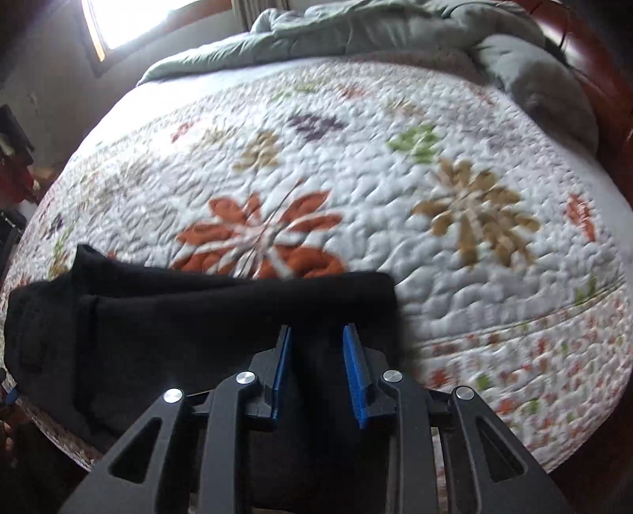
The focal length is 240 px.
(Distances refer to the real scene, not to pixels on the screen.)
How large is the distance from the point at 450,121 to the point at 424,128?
54 mm

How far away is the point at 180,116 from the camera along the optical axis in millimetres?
407

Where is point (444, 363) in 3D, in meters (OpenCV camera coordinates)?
(0.079, 0.058, 0.127)

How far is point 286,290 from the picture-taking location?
14.2 centimetres

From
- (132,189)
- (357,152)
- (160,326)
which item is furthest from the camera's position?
(132,189)

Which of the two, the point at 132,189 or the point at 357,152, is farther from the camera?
the point at 132,189

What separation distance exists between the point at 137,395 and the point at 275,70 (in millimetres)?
670

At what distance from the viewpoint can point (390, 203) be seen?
0.178 meters

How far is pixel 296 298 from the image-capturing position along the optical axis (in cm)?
14.0

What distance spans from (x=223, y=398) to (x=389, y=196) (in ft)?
0.578

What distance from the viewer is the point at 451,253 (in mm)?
152

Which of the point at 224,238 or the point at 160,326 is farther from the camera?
the point at 224,238

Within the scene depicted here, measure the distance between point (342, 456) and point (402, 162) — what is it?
23.3 cm

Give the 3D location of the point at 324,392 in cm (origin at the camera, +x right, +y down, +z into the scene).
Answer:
(0.4, 6.5, 11.7)

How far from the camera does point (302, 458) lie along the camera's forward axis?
10.0cm

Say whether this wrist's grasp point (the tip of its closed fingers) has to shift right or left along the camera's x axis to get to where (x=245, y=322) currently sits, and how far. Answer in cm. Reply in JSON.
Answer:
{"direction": "left", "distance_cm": 4.3}

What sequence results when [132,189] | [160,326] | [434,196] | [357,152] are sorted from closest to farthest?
[160,326]
[434,196]
[357,152]
[132,189]

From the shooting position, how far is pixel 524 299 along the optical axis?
13.0 centimetres

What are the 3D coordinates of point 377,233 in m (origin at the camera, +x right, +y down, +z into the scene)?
(0.043, -0.025, 0.166)

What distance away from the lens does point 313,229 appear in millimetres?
177

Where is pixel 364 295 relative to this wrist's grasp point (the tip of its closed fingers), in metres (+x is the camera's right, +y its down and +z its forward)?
(0.027, -0.021, 0.009)

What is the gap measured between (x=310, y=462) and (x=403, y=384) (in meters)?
0.075

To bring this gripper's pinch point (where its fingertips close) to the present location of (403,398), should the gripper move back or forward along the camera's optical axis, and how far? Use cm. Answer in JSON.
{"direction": "back", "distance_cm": 6.2}

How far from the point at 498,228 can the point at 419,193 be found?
0.075m

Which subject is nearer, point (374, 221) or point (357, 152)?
point (374, 221)

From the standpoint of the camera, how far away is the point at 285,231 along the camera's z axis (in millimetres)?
180

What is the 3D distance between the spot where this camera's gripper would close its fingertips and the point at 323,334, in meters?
0.004
